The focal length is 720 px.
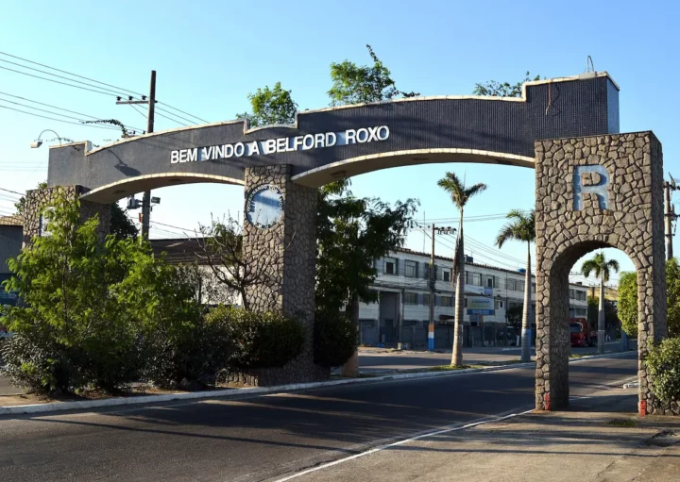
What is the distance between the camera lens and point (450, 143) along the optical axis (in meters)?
20.0

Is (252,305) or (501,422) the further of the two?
(252,305)

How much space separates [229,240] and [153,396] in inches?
307

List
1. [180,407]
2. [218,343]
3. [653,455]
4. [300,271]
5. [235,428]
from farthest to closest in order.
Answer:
[300,271], [218,343], [180,407], [235,428], [653,455]

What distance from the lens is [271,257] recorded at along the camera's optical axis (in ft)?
74.0

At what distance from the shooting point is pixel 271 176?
23.0m

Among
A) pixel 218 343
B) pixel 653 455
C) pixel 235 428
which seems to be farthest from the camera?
pixel 218 343

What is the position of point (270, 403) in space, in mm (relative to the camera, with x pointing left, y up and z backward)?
(1743, -4078, -17953)

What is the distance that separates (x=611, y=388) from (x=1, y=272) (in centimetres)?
3458

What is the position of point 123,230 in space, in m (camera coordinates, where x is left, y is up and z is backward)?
(14.17, 0.68, -46.75)

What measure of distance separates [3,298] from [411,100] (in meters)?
30.5

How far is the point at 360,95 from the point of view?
1113 inches

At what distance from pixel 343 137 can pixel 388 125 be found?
1.54 meters

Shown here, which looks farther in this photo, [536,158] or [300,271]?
[300,271]

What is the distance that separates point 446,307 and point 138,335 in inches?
2438

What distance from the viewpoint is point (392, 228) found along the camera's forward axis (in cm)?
2695

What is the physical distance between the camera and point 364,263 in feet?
85.1

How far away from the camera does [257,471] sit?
9977mm

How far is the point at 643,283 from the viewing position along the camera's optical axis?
53.5 feet

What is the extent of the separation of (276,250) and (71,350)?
7825 mm

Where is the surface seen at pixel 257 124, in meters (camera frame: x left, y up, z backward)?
(3.31, 4.69, -28.66)

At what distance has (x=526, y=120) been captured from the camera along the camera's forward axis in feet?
61.3
